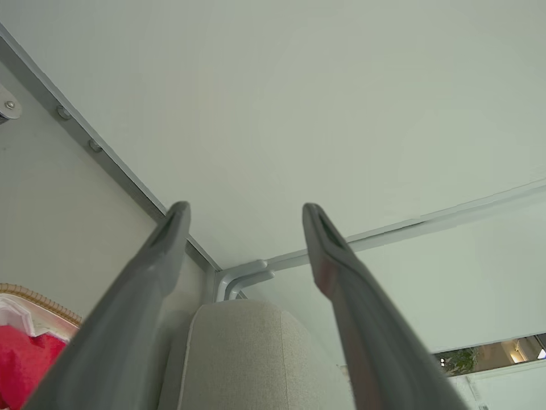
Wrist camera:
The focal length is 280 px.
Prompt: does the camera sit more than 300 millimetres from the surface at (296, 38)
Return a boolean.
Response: true

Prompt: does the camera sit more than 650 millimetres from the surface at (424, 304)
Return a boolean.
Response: true

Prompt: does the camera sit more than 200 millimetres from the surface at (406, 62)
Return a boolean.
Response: true

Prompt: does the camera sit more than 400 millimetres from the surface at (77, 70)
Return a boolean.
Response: true

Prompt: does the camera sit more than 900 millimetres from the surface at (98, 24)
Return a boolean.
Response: false

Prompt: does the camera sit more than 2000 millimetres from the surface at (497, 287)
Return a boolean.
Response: false

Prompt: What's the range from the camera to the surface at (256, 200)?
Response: It's 753 millimetres away.

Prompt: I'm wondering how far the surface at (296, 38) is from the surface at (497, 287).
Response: Approximately 1167 millimetres.

